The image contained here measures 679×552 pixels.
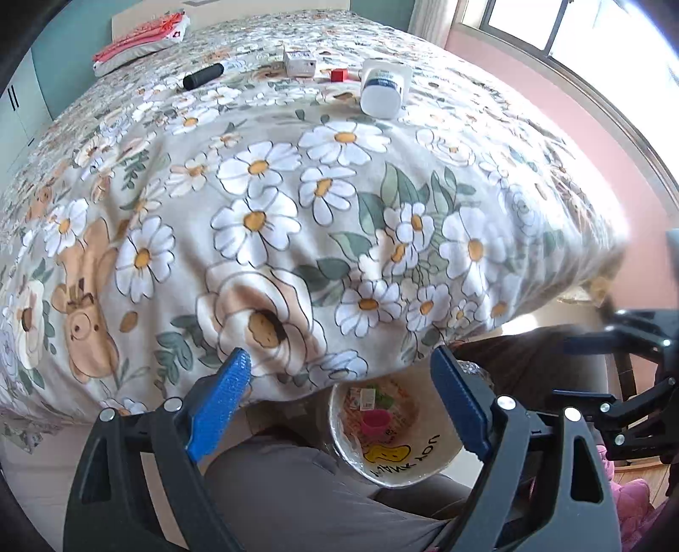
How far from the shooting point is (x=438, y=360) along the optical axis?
0.352ft

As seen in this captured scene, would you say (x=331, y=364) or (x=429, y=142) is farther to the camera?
(x=429, y=142)

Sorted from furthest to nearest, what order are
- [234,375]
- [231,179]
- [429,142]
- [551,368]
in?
[551,368], [429,142], [231,179], [234,375]

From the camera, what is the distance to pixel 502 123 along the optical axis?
12.64 inches

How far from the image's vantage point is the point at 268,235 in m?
0.169

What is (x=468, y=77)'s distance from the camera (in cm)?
44.6

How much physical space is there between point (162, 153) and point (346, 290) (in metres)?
0.246

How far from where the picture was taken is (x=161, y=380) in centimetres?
15.0

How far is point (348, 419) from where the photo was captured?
549 millimetres

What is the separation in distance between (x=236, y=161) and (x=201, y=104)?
0.660 feet

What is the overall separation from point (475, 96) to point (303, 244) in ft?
1.665

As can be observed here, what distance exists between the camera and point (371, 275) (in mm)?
185

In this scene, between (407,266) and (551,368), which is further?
(551,368)

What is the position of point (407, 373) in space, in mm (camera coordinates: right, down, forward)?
(148, 208, 555)

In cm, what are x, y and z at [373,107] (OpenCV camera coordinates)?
(3.4, -19.5, 24.1)

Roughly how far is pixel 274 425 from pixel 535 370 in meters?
0.545

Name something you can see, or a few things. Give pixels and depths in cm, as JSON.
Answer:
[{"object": "bed", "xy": [298, 204], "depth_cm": 18.0}]

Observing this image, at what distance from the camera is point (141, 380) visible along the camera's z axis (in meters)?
0.145
